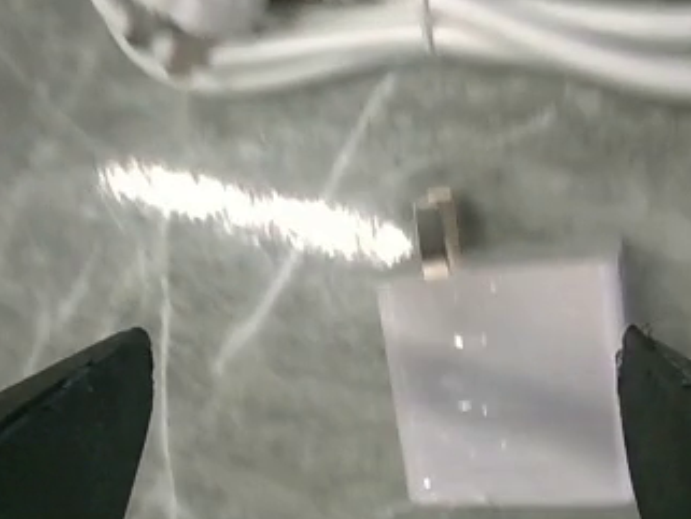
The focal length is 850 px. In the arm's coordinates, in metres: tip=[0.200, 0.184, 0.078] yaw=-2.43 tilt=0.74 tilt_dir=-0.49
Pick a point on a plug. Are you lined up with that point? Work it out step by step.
Plug: at (509, 384)
Spot straight below the gripper: (459, 286)
Gap right in the picture: about 0.012 m
Gap up in the picture: about -0.023 m
Picture right, in the arm's axes = (cos(yaw), sin(yaw)) = (cos(-2.43), sin(-2.43)) = (-0.757, -0.653)
Picture up, in the arm's axes = (-sin(yaw), cos(yaw)) = (0.653, -0.757)
Move = gap right * picture right + gap up * picture up = 0.012 * (-0.757, -0.653) + (-0.023) * (0.653, -0.757) = (-0.024, 0.010) m
Target = tip + move = (0.200, 0.184) + (-0.024, 0.010) = (0.176, 0.194) m
Distance to move = sqrt((-0.024)^2 + 0.010^2) = 0.026 m
Lined up (within 0.02 m)? 0.026 >= 0.02, so no
